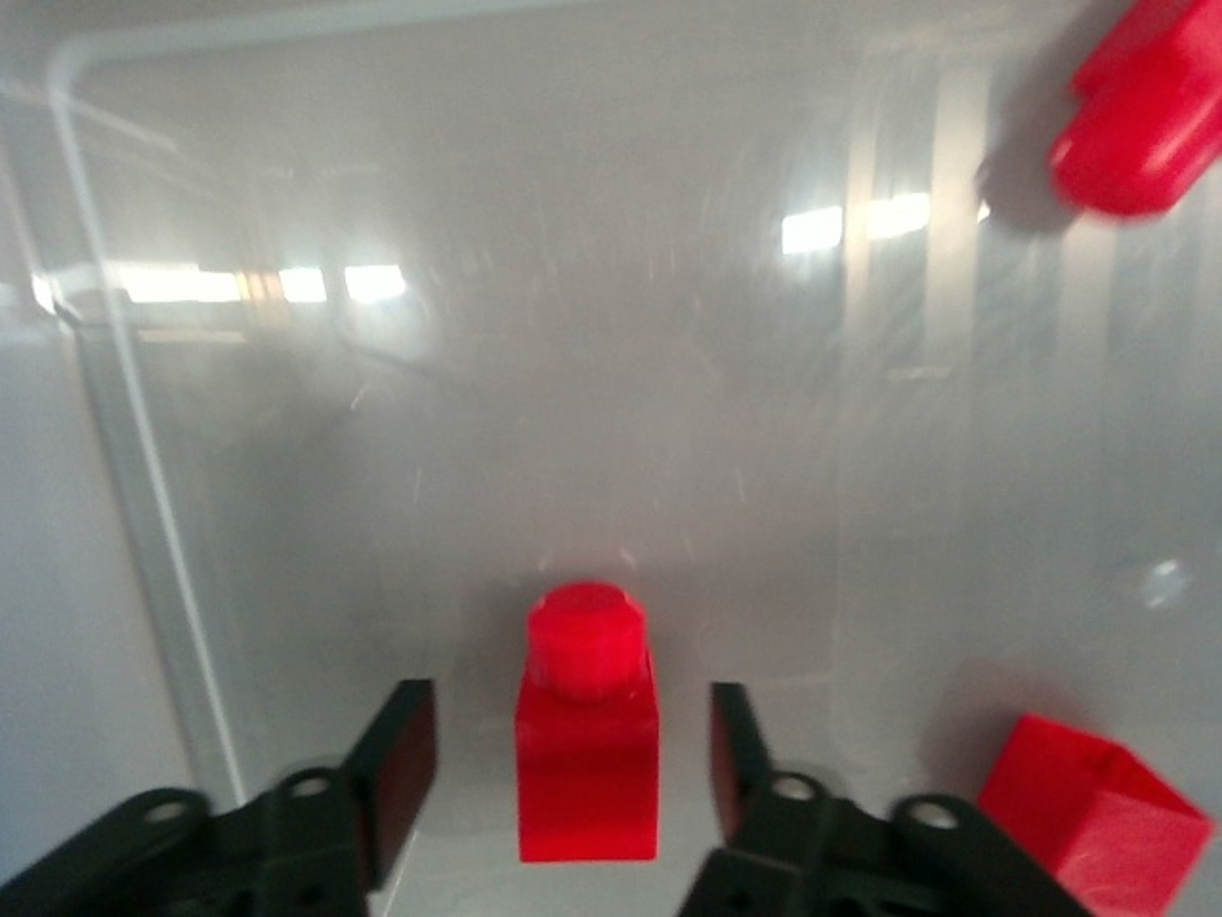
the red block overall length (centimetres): 6
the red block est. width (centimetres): 3
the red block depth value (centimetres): 15
